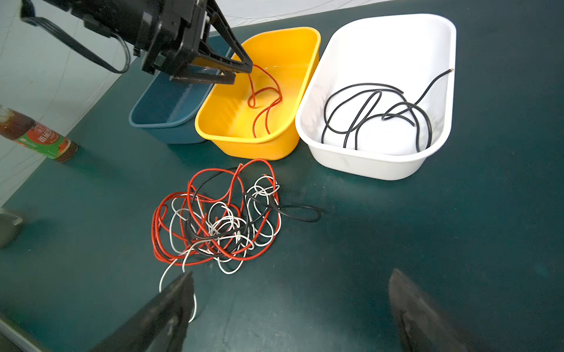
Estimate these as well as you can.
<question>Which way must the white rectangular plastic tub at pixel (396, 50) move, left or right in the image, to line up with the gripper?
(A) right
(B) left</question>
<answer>B</answer>
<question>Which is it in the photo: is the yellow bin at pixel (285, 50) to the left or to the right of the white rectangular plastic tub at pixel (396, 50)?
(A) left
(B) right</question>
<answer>A</answer>
